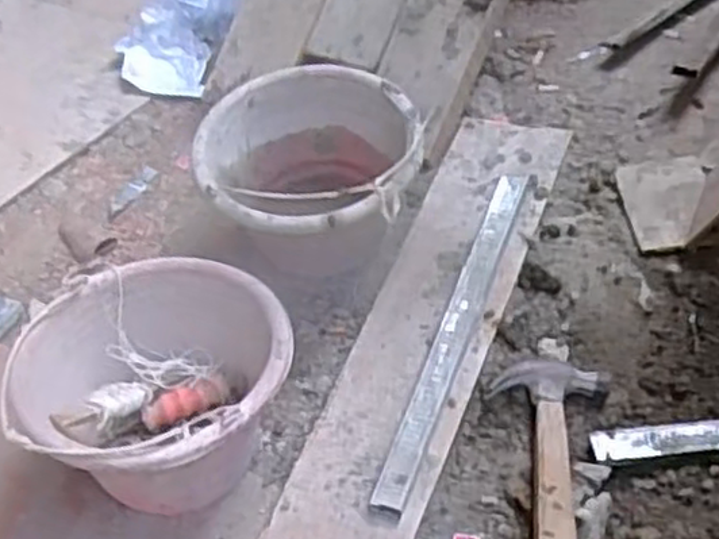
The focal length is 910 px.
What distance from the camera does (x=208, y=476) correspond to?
0.87 m

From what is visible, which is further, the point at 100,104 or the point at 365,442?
the point at 100,104

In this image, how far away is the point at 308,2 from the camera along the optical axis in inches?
48.42

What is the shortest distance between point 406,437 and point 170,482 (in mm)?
228

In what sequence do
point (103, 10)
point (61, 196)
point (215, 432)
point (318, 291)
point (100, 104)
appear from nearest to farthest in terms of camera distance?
point (215, 432) < point (318, 291) < point (61, 196) < point (100, 104) < point (103, 10)

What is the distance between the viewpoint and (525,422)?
2.883 ft

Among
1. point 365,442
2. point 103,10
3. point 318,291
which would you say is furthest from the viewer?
point 103,10

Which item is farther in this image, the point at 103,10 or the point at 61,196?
the point at 103,10

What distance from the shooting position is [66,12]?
158.9cm

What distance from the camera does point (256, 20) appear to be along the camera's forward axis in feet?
4.07

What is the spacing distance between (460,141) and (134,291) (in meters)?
0.44

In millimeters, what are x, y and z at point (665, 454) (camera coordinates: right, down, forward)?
(282, 172, 846)

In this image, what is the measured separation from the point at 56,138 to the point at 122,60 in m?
0.19

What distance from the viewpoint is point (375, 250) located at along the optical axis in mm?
1043

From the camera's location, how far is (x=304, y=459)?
87.4 cm

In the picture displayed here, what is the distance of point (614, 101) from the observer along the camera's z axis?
1266 millimetres

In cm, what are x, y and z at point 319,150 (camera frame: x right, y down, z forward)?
(-5.0, -14.6, 112.2)

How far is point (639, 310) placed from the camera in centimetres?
95.5

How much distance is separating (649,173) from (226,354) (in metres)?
0.55

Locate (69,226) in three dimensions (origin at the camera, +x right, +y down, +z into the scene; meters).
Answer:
(-0.371, -0.055, 1.153)

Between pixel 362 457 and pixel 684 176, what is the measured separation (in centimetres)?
53.1

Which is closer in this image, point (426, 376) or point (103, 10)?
point (426, 376)

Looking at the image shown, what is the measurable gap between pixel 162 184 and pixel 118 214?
0.256 feet
